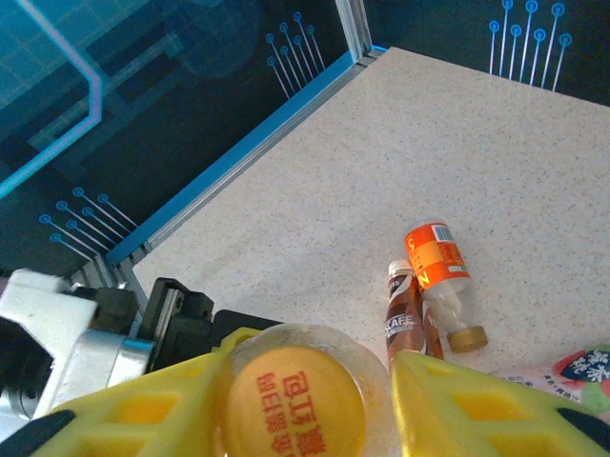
the point at (x=454, y=397) camera depth (m): 0.068
less depth (the point at (x=449, y=234) vs the point at (x=313, y=377)): point at (x=313, y=377)
camera-to-point at (x=477, y=66) distance (m): 0.663
camera-to-point at (x=235, y=274) distance (m): 0.601
camera-to-point at (x=448, y=293) distance (m): 0.421
3D dist the point at (x=501, y=119) to the point at (x=477, y=66) (m): 0.140
